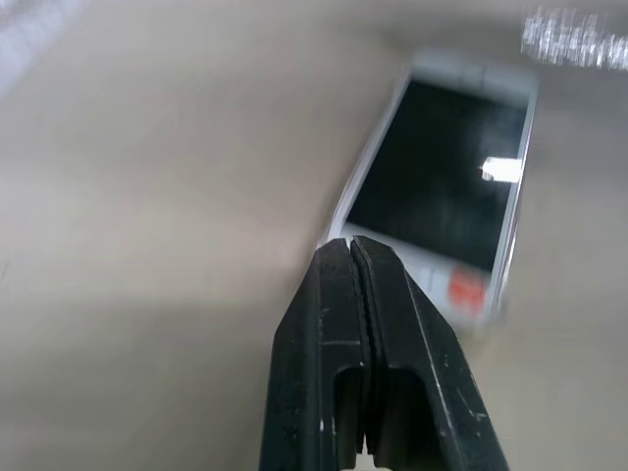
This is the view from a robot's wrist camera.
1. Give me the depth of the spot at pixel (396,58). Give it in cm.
The camera is 18.3 cm from the spot at pixel (396,58).
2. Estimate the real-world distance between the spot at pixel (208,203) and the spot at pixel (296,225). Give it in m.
It comes to 0.032 m.
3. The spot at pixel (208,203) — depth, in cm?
Looks like 13.4 cm.
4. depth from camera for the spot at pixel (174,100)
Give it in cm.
Roughly 16.5 cm from the viewpoint.
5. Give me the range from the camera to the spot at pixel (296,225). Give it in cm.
About 12.9 cm.
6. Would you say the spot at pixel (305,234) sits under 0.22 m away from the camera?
yes
